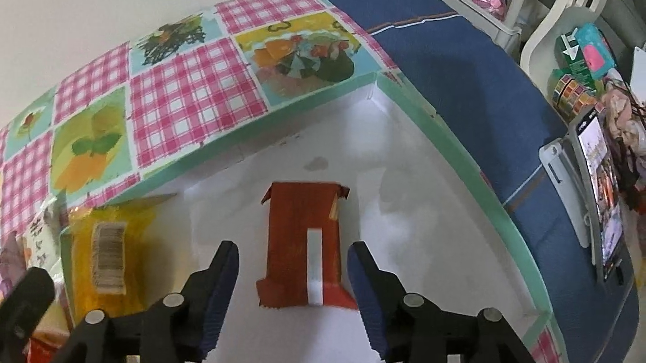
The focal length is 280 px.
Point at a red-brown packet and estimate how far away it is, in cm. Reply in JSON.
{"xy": [303, 244], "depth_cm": 15.3}
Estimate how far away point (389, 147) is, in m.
0.205
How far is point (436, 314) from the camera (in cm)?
6.7
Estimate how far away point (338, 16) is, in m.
0.287
